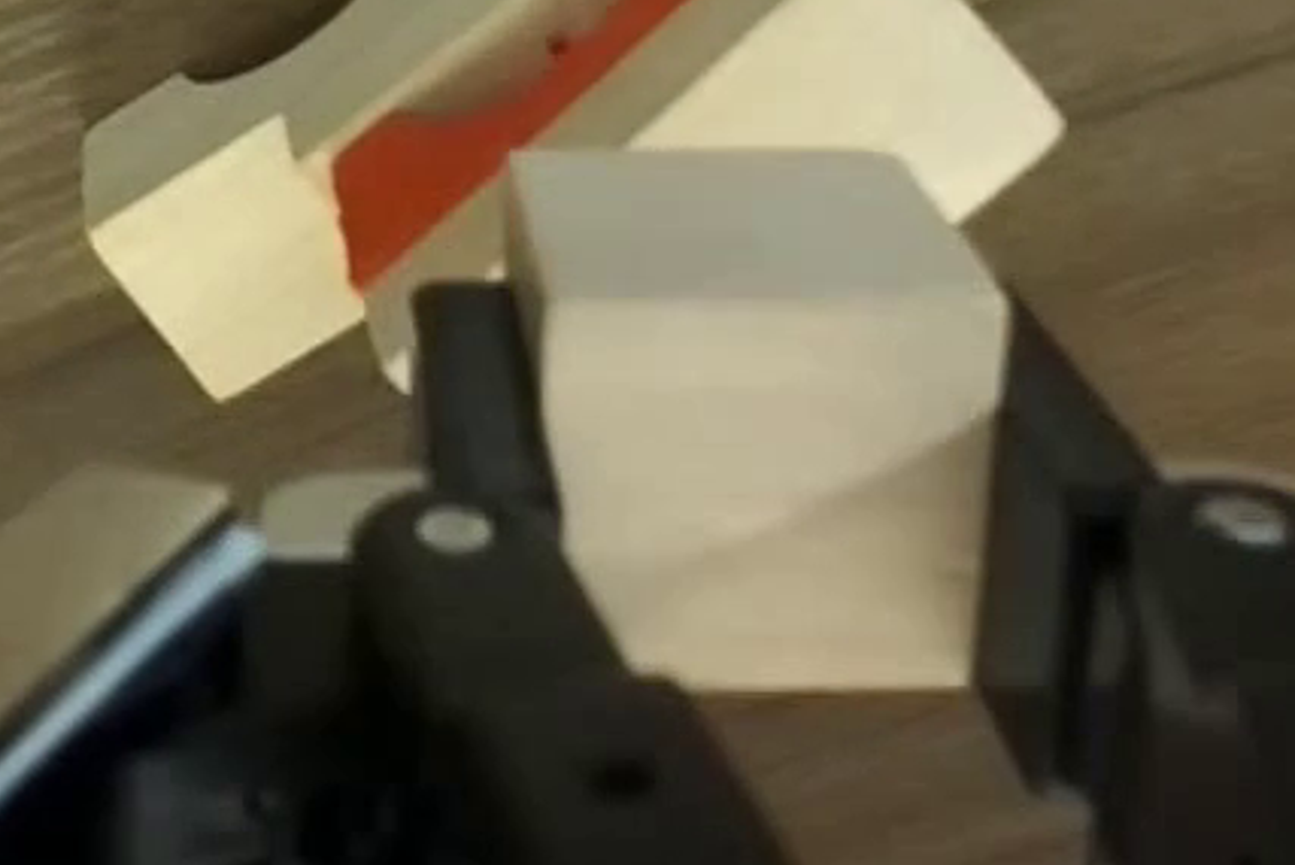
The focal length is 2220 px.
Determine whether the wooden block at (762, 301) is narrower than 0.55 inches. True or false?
False
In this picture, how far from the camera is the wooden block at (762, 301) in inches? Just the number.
5.7
